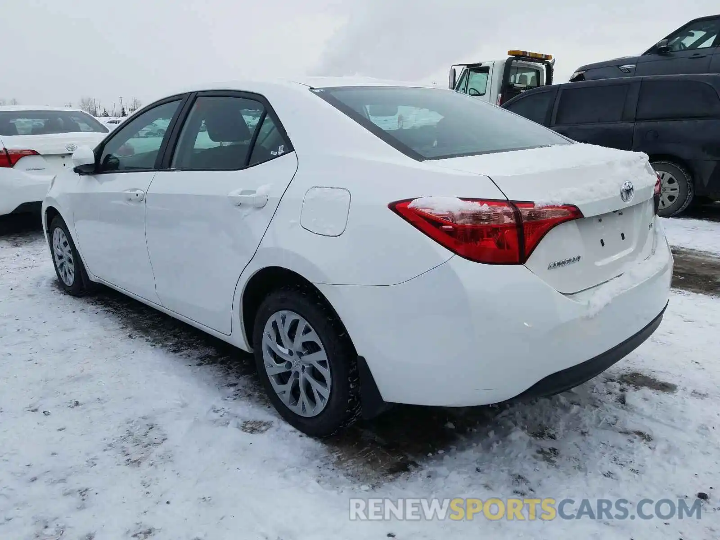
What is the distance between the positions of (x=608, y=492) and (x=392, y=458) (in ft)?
2.68

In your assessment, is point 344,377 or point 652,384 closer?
point 344,377

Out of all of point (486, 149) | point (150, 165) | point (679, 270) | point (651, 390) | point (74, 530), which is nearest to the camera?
point (74, 530)

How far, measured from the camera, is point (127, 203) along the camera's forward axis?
3357 mm

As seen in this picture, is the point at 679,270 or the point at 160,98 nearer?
the point at 160,98

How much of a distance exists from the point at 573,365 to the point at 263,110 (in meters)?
1.76

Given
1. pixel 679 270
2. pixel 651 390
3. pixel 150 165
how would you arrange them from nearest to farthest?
1. pixel 651 390
2. pixel 150 165
3. pixel 679 270

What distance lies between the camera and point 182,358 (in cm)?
328

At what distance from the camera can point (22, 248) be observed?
6.27m

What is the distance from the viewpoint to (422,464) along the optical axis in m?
2.28

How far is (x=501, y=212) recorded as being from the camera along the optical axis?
6.01 feet

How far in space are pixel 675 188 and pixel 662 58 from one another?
4010 millimetres

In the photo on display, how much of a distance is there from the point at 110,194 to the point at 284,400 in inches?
75.2

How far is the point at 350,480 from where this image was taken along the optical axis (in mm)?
2180

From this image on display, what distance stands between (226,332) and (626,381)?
2.04 metres

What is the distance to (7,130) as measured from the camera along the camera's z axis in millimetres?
6559

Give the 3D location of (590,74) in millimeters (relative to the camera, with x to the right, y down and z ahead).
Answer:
(4124, -3503, 10102)

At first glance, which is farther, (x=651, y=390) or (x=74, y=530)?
(x=651, y=390)

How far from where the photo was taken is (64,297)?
4.47 m

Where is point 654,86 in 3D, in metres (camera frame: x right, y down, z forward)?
(3.54, -2.20, 6.78)

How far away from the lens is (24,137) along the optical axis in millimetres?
6258

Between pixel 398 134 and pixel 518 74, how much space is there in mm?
11452

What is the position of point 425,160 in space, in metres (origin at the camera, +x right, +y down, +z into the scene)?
(0.24, -0.40, 2.08)
